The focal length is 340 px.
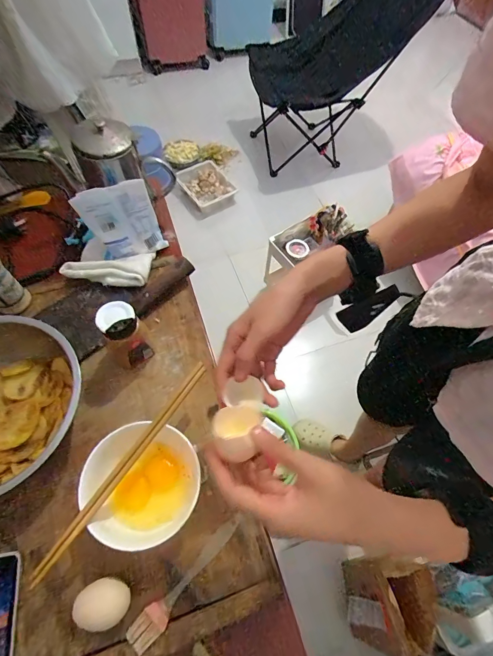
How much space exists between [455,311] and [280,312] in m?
0.259

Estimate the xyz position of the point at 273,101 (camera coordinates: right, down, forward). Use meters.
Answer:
(0.137, -1.138, 1.698)

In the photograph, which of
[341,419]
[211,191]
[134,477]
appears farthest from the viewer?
[211,191]

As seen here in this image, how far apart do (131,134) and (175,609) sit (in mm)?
661

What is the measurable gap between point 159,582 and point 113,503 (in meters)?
0.099

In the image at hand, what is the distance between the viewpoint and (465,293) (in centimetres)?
43.4

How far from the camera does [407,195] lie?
1307 mm

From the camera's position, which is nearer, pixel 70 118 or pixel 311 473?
pixel 311 473

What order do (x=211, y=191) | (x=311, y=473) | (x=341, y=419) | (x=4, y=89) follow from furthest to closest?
(x=211, y=191), (x=341, y=419), (x=4, y=89), (x=311, y=473)

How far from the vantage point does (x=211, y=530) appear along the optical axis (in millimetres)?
404

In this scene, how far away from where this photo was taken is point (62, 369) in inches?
18.54

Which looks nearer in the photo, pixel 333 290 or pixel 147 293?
pixel 333 290

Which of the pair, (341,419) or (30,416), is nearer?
(30,416)

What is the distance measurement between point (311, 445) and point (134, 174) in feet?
3.219

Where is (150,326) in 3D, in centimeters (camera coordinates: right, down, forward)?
(-15.1, -0.2, 53.1)

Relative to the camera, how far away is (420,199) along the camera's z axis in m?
0.351

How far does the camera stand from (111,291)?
21.35 inches

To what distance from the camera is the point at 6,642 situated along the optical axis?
334 mm

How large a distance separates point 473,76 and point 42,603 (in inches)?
24.65

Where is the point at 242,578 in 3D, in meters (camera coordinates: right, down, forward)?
(-0.004, 0.281, 0.380)

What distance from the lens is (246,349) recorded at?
321mm

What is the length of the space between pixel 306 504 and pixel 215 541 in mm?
214

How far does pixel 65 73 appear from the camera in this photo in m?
0.748
